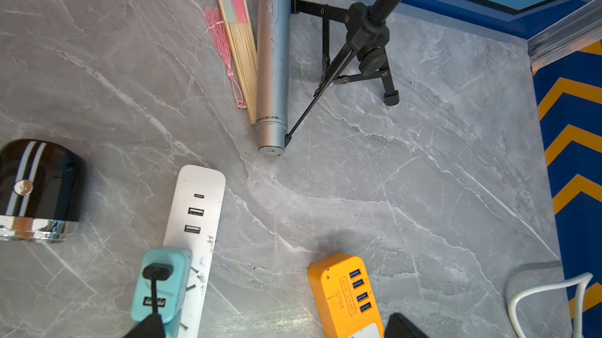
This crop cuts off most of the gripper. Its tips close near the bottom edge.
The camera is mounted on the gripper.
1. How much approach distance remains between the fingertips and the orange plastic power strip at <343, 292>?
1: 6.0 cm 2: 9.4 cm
2
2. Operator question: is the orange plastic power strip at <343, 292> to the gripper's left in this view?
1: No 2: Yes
1
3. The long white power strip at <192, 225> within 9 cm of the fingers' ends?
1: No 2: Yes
1
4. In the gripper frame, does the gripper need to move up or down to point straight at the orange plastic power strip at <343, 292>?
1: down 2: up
1
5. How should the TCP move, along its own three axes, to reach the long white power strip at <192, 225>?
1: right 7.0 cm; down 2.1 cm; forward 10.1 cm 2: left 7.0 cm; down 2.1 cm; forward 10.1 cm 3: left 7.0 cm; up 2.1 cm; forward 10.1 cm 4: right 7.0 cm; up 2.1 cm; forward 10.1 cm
2
